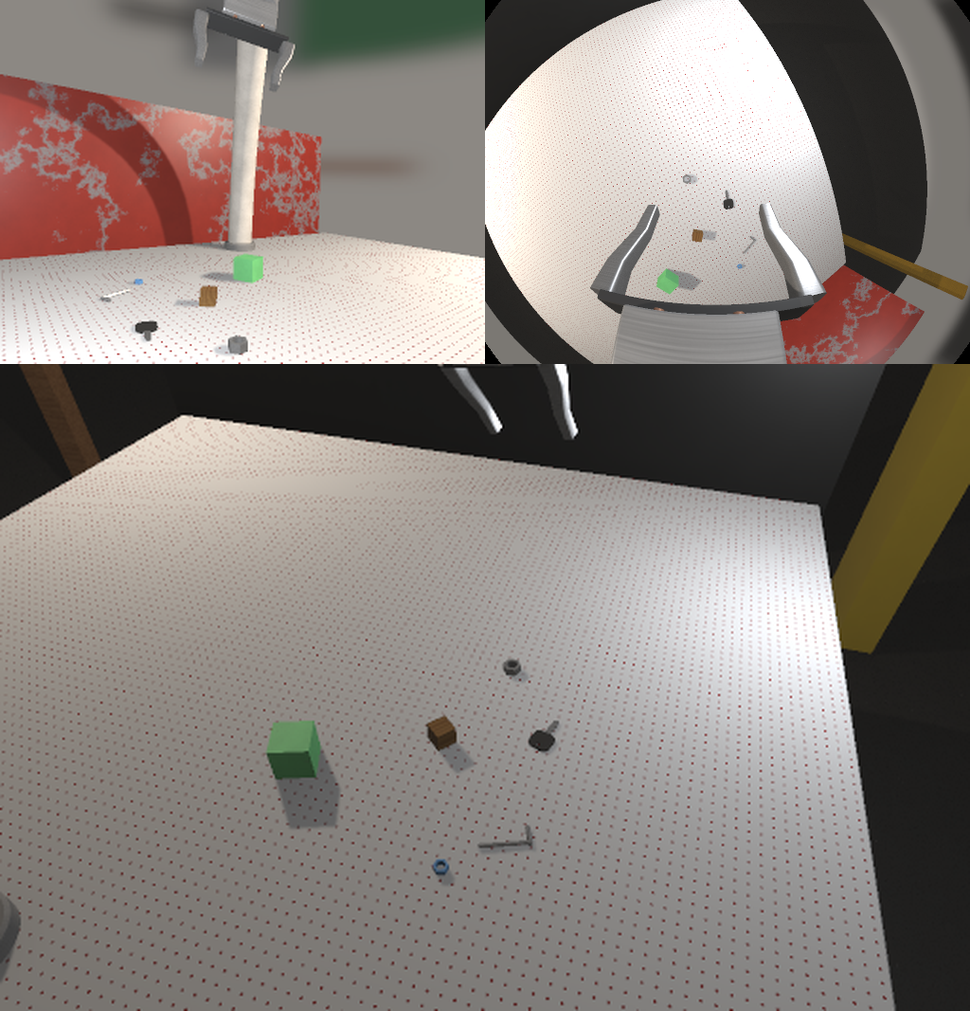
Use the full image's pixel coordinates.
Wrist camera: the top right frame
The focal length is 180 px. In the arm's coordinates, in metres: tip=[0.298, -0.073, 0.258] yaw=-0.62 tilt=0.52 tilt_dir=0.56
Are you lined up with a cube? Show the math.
Cube: at (668, 282)
Spot straight below the gripper: (691, 179)
Gap right in the image ≈ -0.078 m
Gap up in the image ≈ -0.249 m
Image right, in the arm's axes = (cos(yaw), sin(yaw)) = (cos(-0.62), sin(-0.62)) = (0.814, -0.581)
Image up, in the arm's axes = (-sin(yaw), cos(yaw)) = (0.581, 0.814)
Move = gap right * image right + gap up * image up = -0.078 * (0.814, -0.581) + (-0.249) * (0.581, 0.814) = (-0.208, -0.157) m
New position = tip + move = (0.298, -0.073) + (-0.208, -0.157) = (0.090, -0.230) m
Length of the move = sqrt((-0.208)^2 + (-0.157)^2) = 0.261 m
Lined up (within 0.02 m)? 0.261 >= 0.02, so no
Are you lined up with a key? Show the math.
Key: at (728, 202)
Spot straight below the gripper: (691, 179)
Gap right in the image ≈ 0.087 m
Gap up in the image ≈ -0.058 m
Image right, in the arm's axes = (cos(yaw), sin(yaw)) = (cos(-0.62), sin(-0.62)) = (0.814, -0.581)
Image up, in the arm's axes = (-sin(yaw), cos(yaw)) = (0.581, 0.814)
Move = gap right * image right + gap up * image up = 0.087 * (0.814, -0.581) + (-0.058) * (0.581, 0.814) = (0.037, -0.098) m
New position = tip + move = (0.298, -0.073) + (0.037, -0.098) = (0.335, -0.171) m
Length of the move = sqrt(0.037^2 + (-0.098)^2) = 0.105 m
Lined up (within 0.02 m)? 0.105 >= 0.02, so no
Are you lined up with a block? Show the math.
Block: at (697, 235)
Spot straight below the gripper: (691, 179)
Gap right in the image ≈ 0.007 m
Gap up in the image ≈ -0.132 m
Image right, in the arm's axes = (cos(yaw), sin(yaw)) = (cos(-0.62), sin(-0.62)) = (0.814, -0.581)
Image up, in the arm's axes = (-sin(yaw), cos(yaw)) = (0.581, 0.814)
Move = gap right * image right + gap up * image up = 0.007 * (0.814, -0.581) + (-0.132) * (0.581, 0.814) = (-0.071, -0.112) m
New position = tip + move = (0.298, -0.073) + (-0.071, -0.112) = (0.227, -0.185) m
Length of the move = sqrt((-0.071)^2 + (-0.112)^2) = 0.133 m
Lined up (within 0.02 m)? 0.133 >= 0.02, so no
